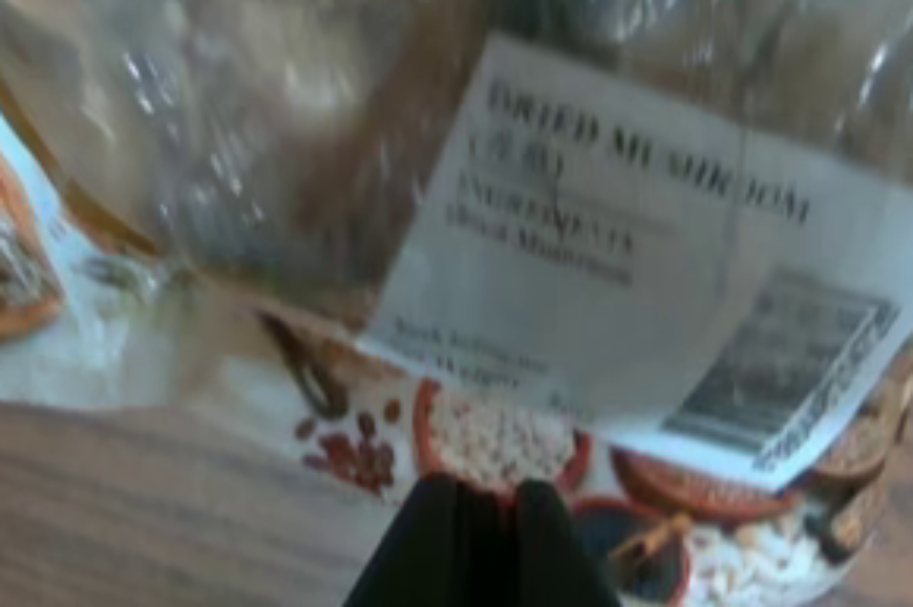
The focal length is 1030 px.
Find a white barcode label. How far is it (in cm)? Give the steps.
Location: (665, 278)
Edges: (429, 192), (890, 361)
Size in pixels = √((890 - 429)² + (361 - 192)²) = 491 px
Physical size ≈ 4.6 cm
Distance from the camera = focal length × physical size / size in pixels = 1030 × 4.6 / 491 = 9.6 cm
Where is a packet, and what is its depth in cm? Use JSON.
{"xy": [373, 51], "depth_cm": 8.8}
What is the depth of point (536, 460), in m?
0.110
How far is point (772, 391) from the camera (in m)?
0.098
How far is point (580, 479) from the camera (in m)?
0.112
